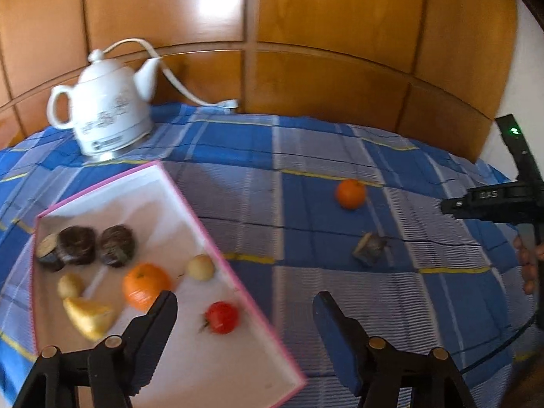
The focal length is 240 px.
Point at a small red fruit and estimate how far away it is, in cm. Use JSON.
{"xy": [221, 316], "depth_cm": 16.7}
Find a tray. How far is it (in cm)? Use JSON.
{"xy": [212, 386], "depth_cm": 14.9}
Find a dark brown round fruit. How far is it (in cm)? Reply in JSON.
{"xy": [118, 246], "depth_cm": 20.4}
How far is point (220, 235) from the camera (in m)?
0.249
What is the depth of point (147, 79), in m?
0.324
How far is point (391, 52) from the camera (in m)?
0.335
